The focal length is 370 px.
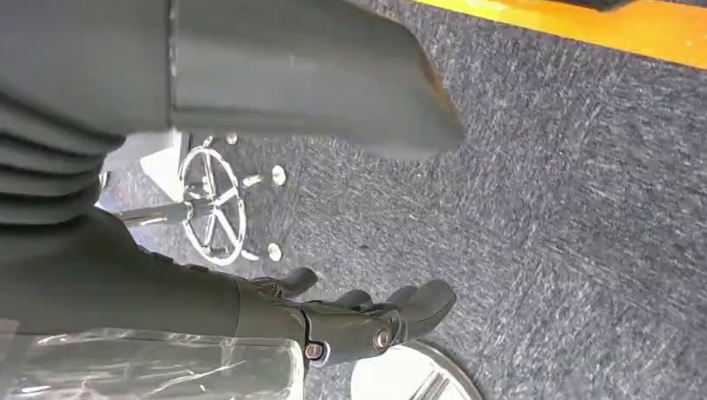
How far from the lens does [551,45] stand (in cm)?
52.9

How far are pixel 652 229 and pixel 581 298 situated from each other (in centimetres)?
14.3

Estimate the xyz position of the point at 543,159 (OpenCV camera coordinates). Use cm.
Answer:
(28.9, -6.2, 56.5)

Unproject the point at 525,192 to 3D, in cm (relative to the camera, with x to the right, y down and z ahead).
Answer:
(27.3, -1.2, 59.0)

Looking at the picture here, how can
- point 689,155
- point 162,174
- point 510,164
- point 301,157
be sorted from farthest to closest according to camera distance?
point 162,174 > point 301,157 > point 510,164 > point 689,155

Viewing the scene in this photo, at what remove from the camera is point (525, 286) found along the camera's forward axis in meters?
0.617

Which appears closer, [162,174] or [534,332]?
[534,332]

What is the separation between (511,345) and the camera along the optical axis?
65.1cm

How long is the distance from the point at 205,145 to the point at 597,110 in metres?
0.930

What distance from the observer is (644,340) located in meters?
0.529

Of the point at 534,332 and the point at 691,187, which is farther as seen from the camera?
the point at 534,332

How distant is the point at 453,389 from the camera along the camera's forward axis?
72.1 centimetres

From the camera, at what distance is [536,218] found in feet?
1.925

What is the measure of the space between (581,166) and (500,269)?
213mm

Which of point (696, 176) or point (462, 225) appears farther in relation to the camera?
point (462, 225)

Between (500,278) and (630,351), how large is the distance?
0.669 feet

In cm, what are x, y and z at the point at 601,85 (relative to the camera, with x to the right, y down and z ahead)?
(33.8, -15.6, 50.2)

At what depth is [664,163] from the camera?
0.479 m

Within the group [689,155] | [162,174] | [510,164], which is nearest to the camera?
[689,155]

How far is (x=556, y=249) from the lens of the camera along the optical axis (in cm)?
57.8

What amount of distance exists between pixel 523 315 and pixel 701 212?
287mm

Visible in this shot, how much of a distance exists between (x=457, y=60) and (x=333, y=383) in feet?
2.639

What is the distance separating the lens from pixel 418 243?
72.9cm
